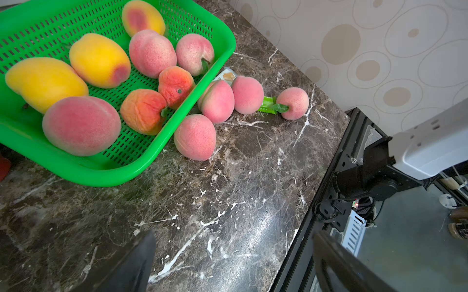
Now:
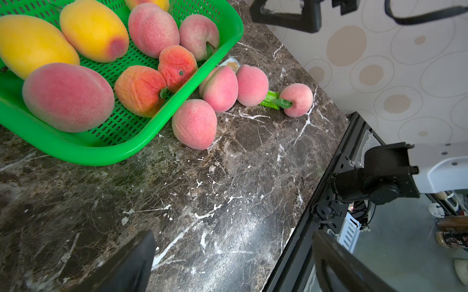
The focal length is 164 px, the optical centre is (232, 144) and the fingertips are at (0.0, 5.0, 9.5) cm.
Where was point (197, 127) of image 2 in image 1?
[197, 141]
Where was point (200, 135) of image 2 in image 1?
[200, 148]
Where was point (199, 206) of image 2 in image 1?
[204, 214]
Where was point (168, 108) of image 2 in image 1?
[169, 125]
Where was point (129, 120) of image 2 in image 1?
[135, 139]
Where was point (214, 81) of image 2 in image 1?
[210, 95]
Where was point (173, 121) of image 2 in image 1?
[175, 136]
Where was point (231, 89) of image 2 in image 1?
[227, 101]
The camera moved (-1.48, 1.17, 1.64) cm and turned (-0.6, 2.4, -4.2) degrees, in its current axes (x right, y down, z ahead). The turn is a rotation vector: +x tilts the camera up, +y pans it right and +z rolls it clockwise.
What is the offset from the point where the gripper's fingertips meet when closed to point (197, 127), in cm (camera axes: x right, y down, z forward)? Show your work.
In image 1: (197, 141)
Lens distortion: small
With the camera's turn undone = (197, 141) rotated by (0.6, -2.4, 4.2) degrees = (190, 136)
Parallax in y = 136 - 127 = 9 px, too small to triangulate
Estimated depth: about 24.8 cm
Right of the camera: about -5.3 cm
Down from the camera: about -2.4 cm
From the fingertips = (right, down, depth) - fingertips = (-5.3, -2.4, 24.8) - (0.0, 5.0, 9.5) = (-5.3, -7.4, 15.3) cm
Between the fingers? no
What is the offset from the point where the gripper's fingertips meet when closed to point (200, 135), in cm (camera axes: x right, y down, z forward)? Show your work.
In image 1: (200, 148)
Lens distortion: small
With the camera's turn undone = (200, 148) rotated by (0.6, -2.4, 4.2) degrees = (193, 144)
Parallax in y = 144 - 135 = 9 px, too small to triangulate
Estimated depth: about 25.4 cm
Right of the camera = (x - centre x) * depth / focal length = (200 - 232) * 25.4 / 164 = -5.0 cm
Down from the camera = (y - centre y) * depth / focal length = (135 - 144) * 25.4 / 164 = -1.4 cm
From the fingertips = (right, down, depth) - fingertips = (-5.0, -1.4, 25.4) - (0.0, 5.0, 9.5) = (-5.0, -6.4, 15.9) cm
Between the fingers? no
